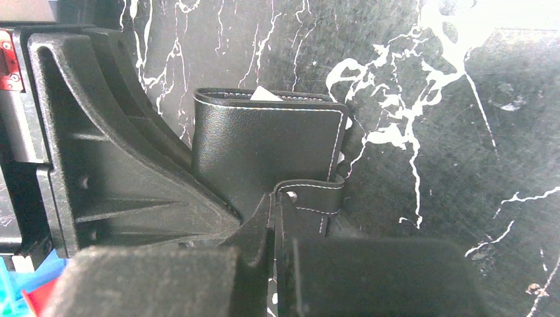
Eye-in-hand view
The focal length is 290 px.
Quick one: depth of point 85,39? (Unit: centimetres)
10.9 cm

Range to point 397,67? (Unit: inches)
5.1 in

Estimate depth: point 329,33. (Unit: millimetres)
145 mm

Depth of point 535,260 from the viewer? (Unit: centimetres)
11.4 cm

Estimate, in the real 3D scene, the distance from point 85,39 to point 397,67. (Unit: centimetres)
13.0 cm

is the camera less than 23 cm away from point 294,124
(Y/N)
Y

